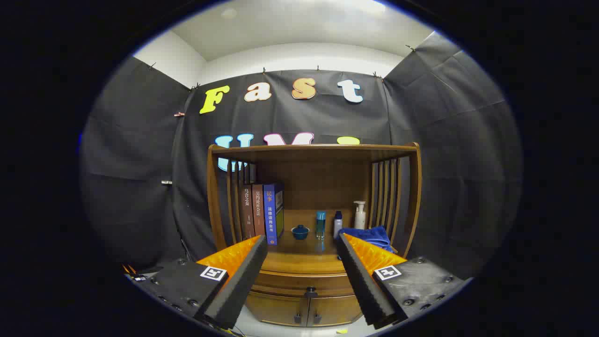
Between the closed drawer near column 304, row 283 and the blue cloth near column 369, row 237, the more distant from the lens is the blue cloth.
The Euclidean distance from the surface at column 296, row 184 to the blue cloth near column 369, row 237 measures 42 cm.
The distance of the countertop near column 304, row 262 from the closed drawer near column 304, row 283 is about 9 cm.
